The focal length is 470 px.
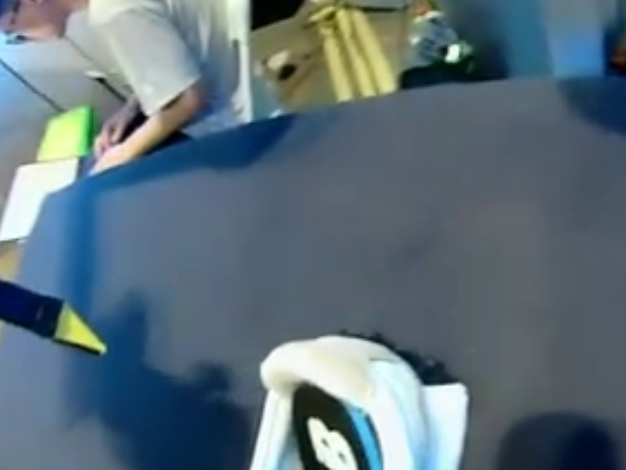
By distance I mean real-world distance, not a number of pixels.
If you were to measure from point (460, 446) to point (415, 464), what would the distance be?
3.06 inches

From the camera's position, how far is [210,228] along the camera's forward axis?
48.4 centimetres

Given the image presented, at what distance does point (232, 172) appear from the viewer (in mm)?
509

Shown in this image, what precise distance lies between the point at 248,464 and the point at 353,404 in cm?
17.7

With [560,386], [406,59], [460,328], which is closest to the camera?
[560,386]

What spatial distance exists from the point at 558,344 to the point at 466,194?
0.438ft

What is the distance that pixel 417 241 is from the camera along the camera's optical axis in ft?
1.115

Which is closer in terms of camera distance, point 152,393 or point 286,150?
point 152,393

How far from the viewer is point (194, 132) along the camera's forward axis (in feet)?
3.515

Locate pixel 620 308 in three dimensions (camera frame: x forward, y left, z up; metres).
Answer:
(0.237, -0.183, -0.040)

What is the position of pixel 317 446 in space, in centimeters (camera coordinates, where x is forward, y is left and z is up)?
(22.2, 0.2, -10.5)

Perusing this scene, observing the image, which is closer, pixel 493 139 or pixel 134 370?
pixel 493 139

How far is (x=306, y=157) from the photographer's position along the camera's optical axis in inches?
17.86

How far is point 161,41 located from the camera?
0.873 meters

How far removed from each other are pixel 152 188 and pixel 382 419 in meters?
0.499

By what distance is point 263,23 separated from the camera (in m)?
2.432

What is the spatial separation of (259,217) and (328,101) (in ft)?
4.747

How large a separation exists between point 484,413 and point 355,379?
11.1 cm

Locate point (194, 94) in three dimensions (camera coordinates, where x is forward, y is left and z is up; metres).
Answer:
(0.973, 0.268, 0.303)

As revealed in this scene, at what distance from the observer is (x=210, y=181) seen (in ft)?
1.724

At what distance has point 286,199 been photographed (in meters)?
0.440

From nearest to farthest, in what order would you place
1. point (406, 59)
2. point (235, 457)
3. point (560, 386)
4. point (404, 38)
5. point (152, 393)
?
point (560, 386)
point (235, 457)
point (152, 393)
point (406, 59)
point (404, 38)

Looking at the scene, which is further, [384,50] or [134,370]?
[384,50]
